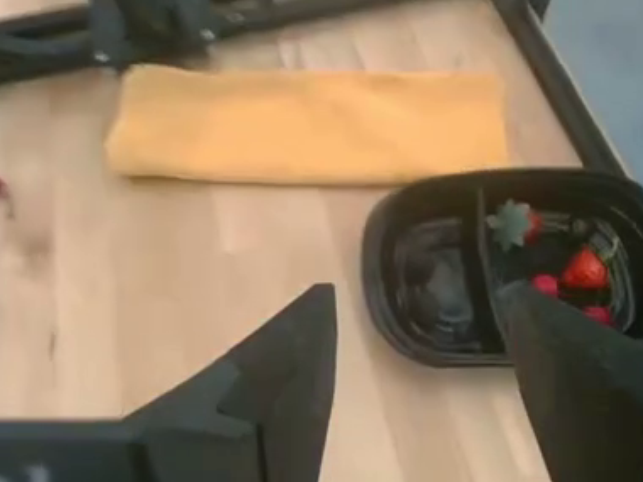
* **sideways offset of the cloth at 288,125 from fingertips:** Left by 8.0 cm
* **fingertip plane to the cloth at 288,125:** 40.2 cm
